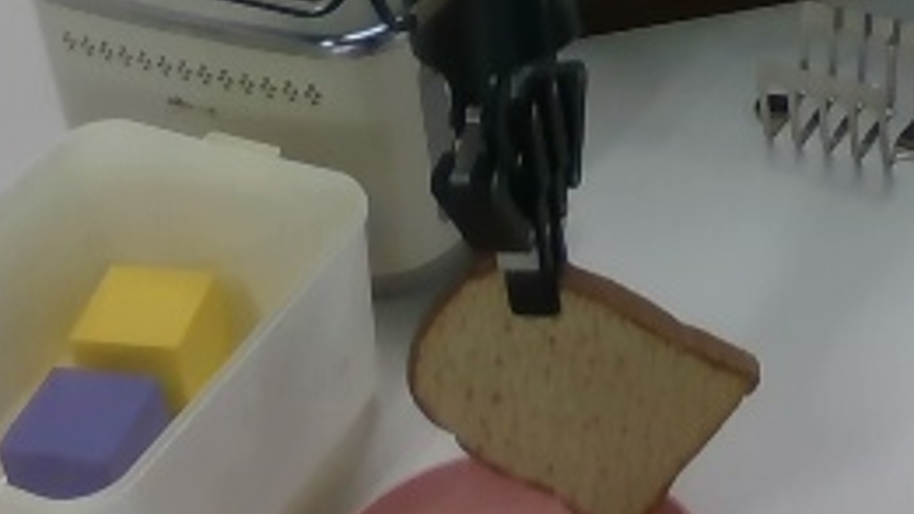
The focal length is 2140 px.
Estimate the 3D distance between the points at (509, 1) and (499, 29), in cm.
1.3
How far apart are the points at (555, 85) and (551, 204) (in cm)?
5.7
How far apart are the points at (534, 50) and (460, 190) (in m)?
0.07
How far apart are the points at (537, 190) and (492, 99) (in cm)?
5.3
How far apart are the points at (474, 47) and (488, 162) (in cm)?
5.7
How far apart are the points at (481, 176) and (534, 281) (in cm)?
8.3
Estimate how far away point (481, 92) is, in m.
0.88
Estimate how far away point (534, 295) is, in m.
0.93
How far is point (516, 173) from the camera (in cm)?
90.9
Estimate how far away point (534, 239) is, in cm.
91.4
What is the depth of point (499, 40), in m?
0.88
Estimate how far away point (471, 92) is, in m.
0.88
